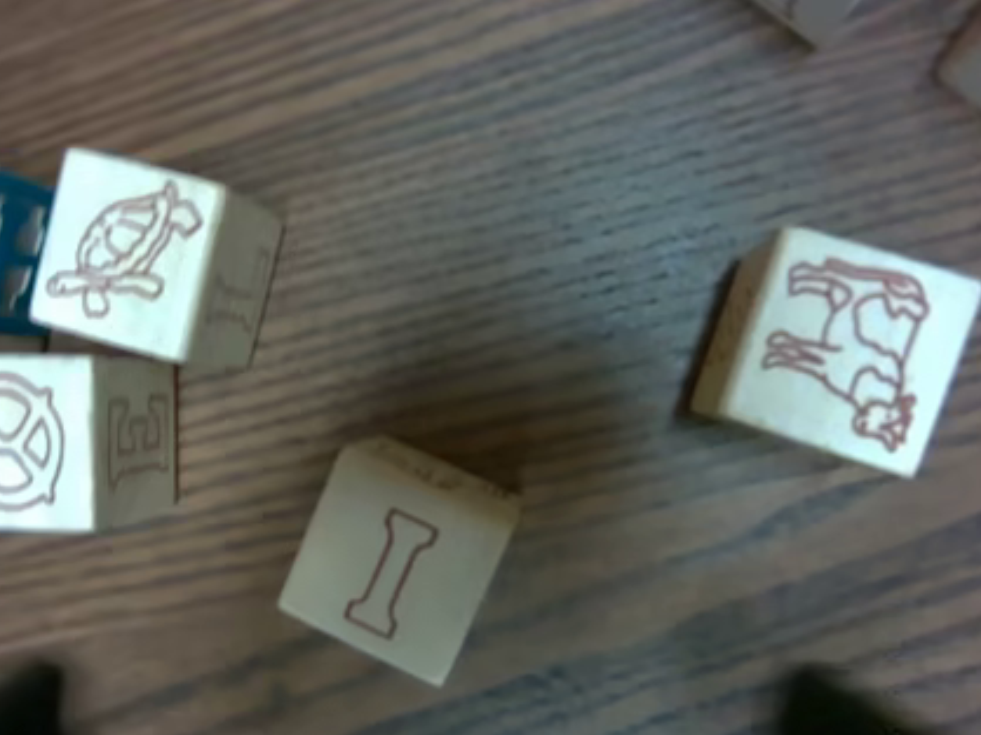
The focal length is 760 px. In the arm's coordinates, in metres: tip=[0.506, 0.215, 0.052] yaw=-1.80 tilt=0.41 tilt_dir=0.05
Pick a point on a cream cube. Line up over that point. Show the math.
Cream cube: at (843, 327)
Spot straight below the gripper: (462, 634)
Gap right in the image ~ 0.056 m
Gap up in the image ~ 0.048 m
Image right, in the arm's axes = (cos(yaw), sin(yaw)) = (cos(-1.80), sin(-1.80)) = (-0.227, -0.974)
Image up, in the arm's axes = (-sin(yaw), cos(yaw)) = (0.974, -0.227)
Move = gap right * image right + gap up * image up = 0.056 * (-0.227, -0.974) + 0.048 * (0.974, -0.227) = (0.034, -0.065) m
Goal = tip + move = (0.506, 0.215) + (0.034, -0.065) = (0.540, 0.150) m
Length of the move = sqrt(0.034**2 + (-0.065)**2) = 0.073 m
Lined up before the move (within 0.02 m)? 0.073 >= 0.02, so no
